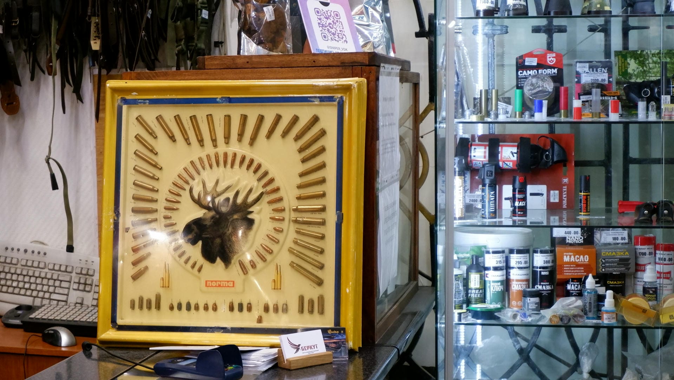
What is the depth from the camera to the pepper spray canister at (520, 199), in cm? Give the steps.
Opposite edges: (519, 175), (519, 217)
Real span across the view ≈ 9.9 cm
Span in pixels = 217 - 175 = 42 px
Focal length ≈ 1210 px
Depth = focal length * real span / span in pixels = 1210 * 9.9 / 42 = 285.2 cm
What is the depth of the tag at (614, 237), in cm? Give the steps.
Opposite edges: (600, 237), (628, 236)
Real span across the view ≈ 6.9 cm
Span in pixels = sqrt((628 - 600)^2 + (237 - 236)^2) = 28 px
Depth = focal length * real span / span in pixels = 1210 * 6.9 / 28 = 298.2 cm
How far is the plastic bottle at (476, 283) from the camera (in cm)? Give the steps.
Opposite edges: (474, 254), (475, 304)
Real span across the view ≈ 11.9 cm
Span in pixels = sqrt((475 - 474)^2 + (304 - 254)^2) = 50 px
Depth = focal length * real span / span in pixels = 1210 * 11.9 / 50 = 288.0 cm
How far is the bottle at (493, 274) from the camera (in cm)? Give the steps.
Opposite edges: (495, 248), (495, 304)
Real span across the view ≈ 13.4 cm
Span in pixels = 304 - 248 = 56 px
Depth = focal length * real span / span in pixels = 1210 * 13.4 / 56 = 289.5 cm
